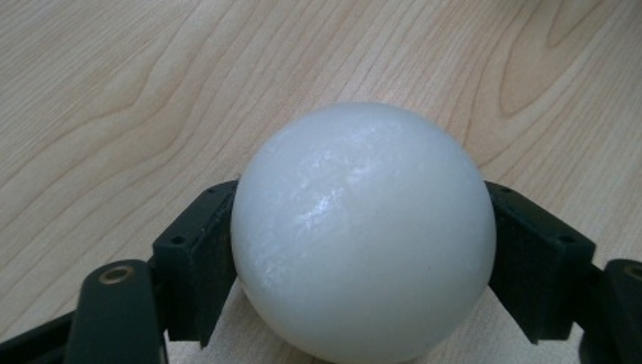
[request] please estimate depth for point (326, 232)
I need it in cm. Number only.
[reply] 6.6
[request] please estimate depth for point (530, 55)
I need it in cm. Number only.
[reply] 12.9
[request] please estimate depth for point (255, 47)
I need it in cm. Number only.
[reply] 13.3
